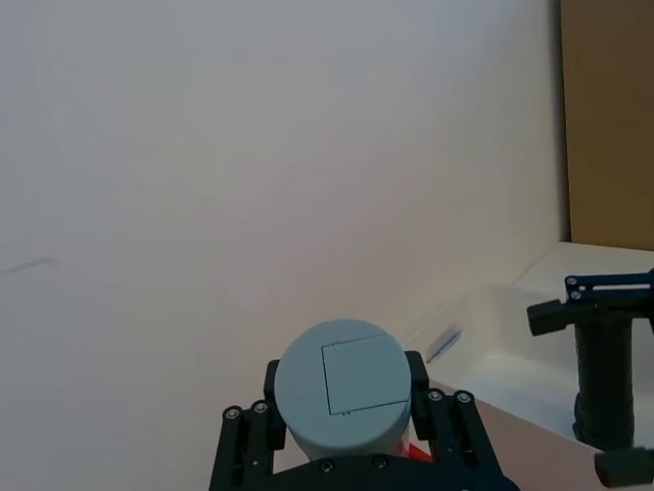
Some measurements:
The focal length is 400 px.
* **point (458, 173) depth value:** 60.7 cm
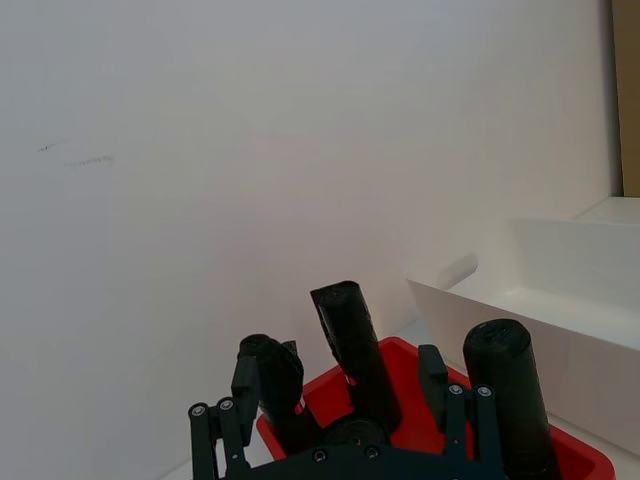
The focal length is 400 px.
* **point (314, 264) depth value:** 51.2 cm
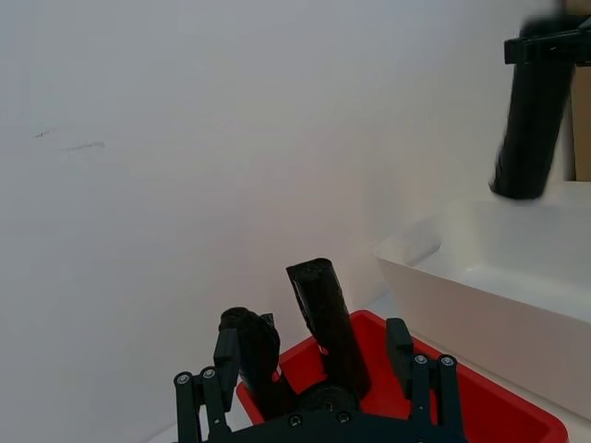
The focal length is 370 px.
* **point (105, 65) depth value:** 38.7 cm
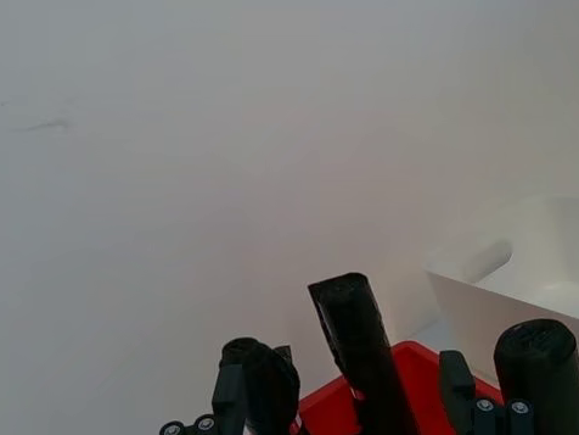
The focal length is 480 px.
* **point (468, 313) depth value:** 43.6 cm
